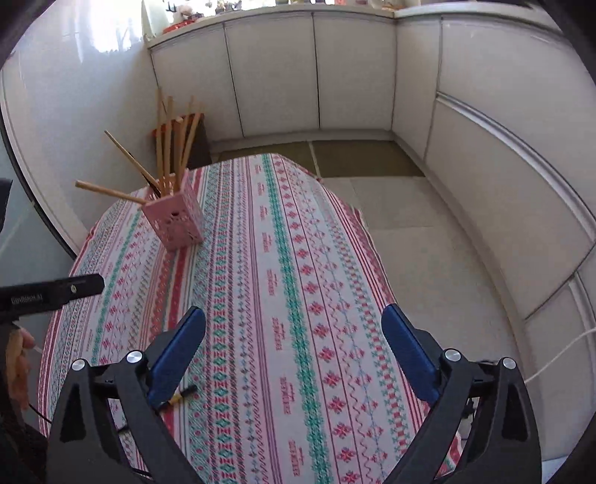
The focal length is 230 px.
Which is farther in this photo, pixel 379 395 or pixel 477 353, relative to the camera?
pixel 477 353

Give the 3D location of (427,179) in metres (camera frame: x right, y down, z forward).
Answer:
(0.601, -0.301, 0.886)

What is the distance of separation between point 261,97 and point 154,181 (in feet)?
2.95

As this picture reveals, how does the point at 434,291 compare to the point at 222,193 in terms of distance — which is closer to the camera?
the point at 222,193

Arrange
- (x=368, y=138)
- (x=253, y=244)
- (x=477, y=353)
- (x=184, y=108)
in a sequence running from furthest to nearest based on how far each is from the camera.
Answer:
(x=368, y=138), (x=184, y=108), (x=477, y=353), (x=253, y=244)

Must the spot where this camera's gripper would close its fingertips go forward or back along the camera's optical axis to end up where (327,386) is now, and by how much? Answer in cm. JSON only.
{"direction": "forward", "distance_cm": 7.2}

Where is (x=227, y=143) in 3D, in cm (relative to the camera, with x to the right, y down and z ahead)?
(-36.9, -56.7, 115.0)

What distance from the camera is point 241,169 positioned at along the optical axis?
0.49m

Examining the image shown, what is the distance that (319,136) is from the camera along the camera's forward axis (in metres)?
1.15

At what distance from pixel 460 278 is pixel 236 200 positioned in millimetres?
645

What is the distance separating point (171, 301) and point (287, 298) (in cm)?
16.5

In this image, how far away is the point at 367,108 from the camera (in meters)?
1.00

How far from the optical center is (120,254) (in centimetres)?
35.7

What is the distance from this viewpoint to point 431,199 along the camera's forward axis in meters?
0.79

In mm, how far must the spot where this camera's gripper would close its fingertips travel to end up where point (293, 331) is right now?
133

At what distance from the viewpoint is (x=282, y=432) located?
17.1cm

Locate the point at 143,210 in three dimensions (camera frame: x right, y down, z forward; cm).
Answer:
(-21.8, -5.1, 27.7)

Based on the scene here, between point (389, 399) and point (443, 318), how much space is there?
415 millimetres

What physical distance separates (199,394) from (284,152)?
111.5cm

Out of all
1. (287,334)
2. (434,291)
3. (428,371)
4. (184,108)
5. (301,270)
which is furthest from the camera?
(184,108)

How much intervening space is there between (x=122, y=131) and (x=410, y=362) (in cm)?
105.8

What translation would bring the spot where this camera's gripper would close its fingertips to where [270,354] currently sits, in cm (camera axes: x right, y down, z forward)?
(-2.7, 8.2, 10.1)

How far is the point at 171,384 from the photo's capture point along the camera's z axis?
0.07 meters

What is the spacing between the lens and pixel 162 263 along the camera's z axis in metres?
0.33

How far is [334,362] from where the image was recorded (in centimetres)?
21.8

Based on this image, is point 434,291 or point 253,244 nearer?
point 253,244

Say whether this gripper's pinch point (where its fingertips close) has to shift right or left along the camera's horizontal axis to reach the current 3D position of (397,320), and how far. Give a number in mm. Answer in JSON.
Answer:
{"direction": "right", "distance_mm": 47}
